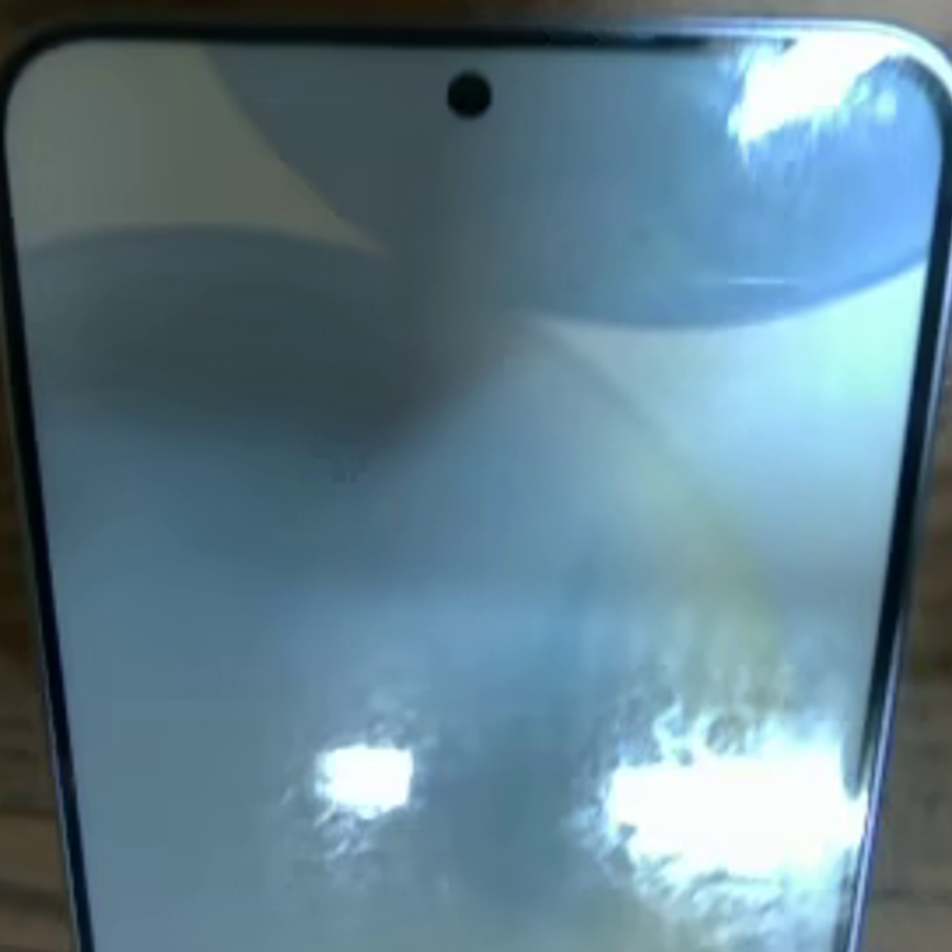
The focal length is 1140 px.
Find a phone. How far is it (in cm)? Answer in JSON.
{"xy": [477, 295], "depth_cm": 9.4}
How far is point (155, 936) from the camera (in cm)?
11.5
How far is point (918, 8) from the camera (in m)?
0.094
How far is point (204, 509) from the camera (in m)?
0.101
